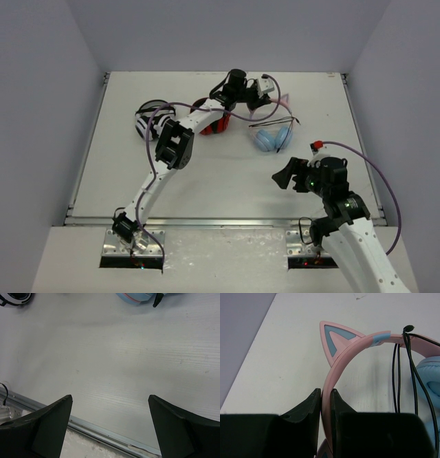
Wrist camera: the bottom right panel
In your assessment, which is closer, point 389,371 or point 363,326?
point 389,371

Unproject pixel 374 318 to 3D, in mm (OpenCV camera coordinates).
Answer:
(93, -125, 284)

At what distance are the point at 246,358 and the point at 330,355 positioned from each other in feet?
0.88

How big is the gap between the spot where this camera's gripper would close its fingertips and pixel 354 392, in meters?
0.10

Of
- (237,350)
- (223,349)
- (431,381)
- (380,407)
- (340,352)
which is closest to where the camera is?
(340,352)

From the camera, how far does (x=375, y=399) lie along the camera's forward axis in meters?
0.22

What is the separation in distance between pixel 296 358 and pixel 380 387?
178mm

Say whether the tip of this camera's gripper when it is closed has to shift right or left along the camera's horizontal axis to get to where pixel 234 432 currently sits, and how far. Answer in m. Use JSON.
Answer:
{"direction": "left", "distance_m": 0.017}

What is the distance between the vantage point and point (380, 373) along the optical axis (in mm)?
235

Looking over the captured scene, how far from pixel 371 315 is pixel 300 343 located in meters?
0.17

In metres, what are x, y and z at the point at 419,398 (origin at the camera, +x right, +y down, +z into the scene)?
(0.138, 0.033, 0.207)

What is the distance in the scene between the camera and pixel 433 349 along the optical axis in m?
0.16

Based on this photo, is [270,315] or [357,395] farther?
[270,315]

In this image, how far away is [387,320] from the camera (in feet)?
0.90

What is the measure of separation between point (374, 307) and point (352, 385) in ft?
0.62

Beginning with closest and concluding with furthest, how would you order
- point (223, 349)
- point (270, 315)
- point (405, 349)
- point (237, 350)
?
point (405, 349) → point (223, 349) → point (237, 350) → point (270, 315)

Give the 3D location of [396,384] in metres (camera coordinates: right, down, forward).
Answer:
(0.109, 0.013, 0.222)

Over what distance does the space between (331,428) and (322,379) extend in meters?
0.14

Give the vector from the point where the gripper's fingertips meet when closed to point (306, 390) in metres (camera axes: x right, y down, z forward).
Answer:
(-0.039, 0.008, 0.102)

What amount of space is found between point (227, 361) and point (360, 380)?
0.28m

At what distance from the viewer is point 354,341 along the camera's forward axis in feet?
0.48

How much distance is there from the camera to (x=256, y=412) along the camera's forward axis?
0.26 meters

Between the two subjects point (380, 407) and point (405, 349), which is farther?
point (405, 349)

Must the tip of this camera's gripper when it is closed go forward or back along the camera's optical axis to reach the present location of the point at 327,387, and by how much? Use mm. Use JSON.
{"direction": "back", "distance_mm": 22}

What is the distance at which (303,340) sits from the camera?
0.30 m

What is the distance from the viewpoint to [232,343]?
291 mm

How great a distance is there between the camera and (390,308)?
0.937 feet
